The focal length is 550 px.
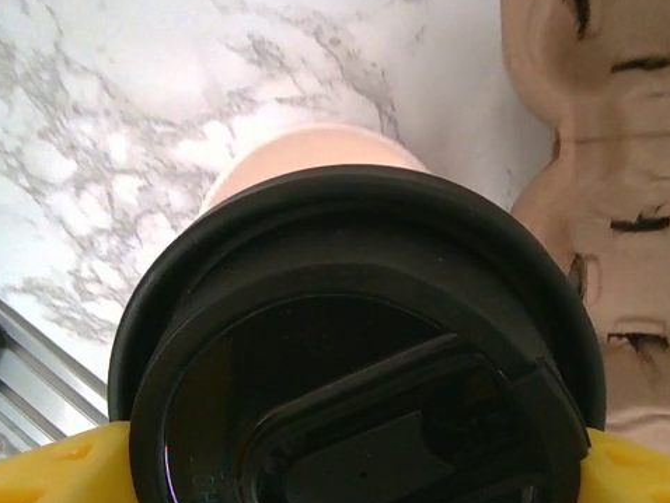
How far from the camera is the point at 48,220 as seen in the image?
331 millimetres

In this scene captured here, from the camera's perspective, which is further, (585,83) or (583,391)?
(585,83)

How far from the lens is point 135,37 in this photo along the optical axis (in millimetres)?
301

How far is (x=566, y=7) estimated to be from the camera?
0.200m

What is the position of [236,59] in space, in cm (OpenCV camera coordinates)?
(-5.1, -10.0, 28.6)

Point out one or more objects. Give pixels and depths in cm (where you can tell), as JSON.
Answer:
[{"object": "cream paper cup", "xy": [317, 153]}, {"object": "brown pulp cup carrier", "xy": [660, 170], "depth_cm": 17.7}]

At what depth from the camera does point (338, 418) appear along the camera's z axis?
8.4cm

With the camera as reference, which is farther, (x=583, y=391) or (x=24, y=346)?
(x=24, y=346)

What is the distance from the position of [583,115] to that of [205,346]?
6.32 inches

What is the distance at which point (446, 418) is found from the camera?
8.3 cm

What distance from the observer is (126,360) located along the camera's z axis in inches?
3.86

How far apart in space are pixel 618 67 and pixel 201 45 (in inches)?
7.94

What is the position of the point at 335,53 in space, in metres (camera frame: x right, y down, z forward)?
(0.000, -0.098, 0.271)

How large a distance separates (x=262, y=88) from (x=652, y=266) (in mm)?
199

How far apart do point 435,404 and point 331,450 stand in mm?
18

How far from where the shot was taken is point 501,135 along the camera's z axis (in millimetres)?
253

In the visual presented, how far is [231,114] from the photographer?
290 mm

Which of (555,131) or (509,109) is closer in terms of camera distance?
(555,131)
